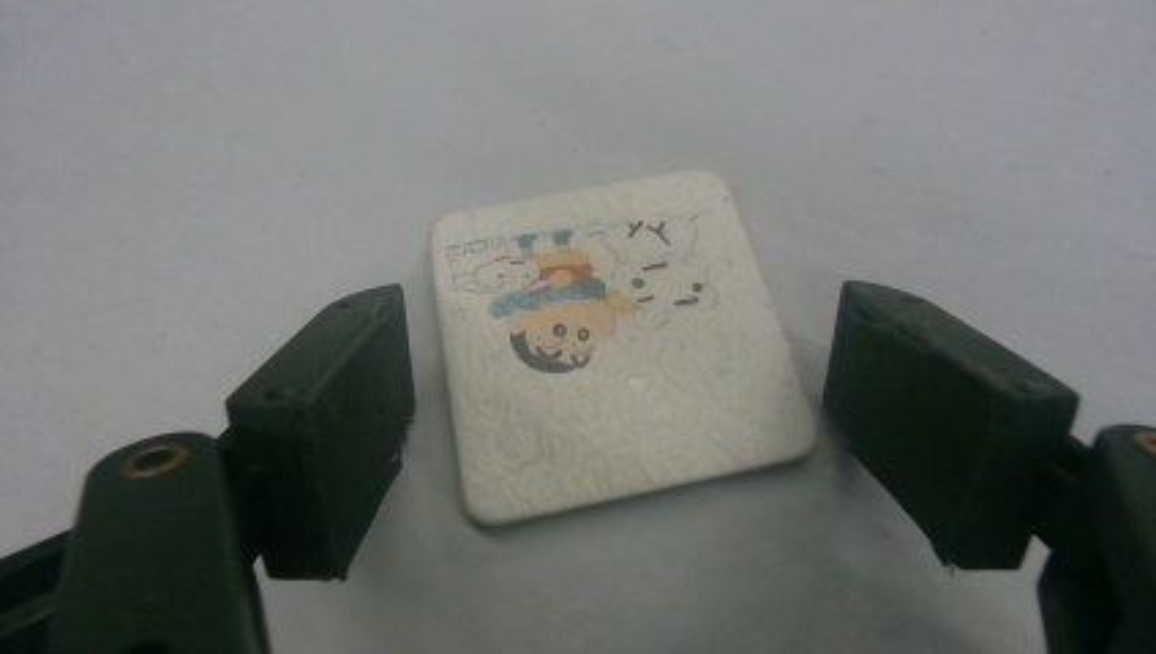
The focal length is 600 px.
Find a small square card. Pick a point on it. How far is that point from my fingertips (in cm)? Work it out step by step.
Where the fingertips would meet: pixel (623, 361), depth: about 11.2 cm
Small square card: pixel (628, 393), depth: about 9.8 cm
Ahead = object depth - fingertip depth = 9.8 - 11.2 = -1.4 cm
Right of the fingertips: about 0.0 cm
Down from the fingertips: about 0.5 cm
Total distance = sqrt(ahead^2 + right^2 + down^2) = sqrt((-1.4)^2 + 0.0^2 + 0.5^2) = 1.5 cm
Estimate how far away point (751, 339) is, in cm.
10.2
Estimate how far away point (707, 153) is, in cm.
12.4
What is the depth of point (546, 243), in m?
0.11
